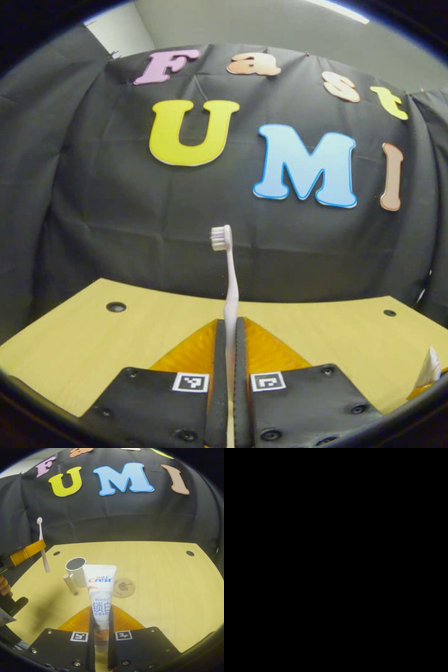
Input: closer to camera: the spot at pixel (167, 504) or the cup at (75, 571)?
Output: the cup at (75, 571)
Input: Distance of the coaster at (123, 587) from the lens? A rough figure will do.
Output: approximately 34 centimetres
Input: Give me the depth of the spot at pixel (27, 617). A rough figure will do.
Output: approximately 22 centimetres
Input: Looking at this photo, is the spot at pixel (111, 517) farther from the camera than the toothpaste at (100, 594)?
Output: yes
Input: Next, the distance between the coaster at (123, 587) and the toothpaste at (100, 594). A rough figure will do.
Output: approximately 25 centimetres
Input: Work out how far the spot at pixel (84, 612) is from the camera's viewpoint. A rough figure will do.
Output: approximately 11 centimetres
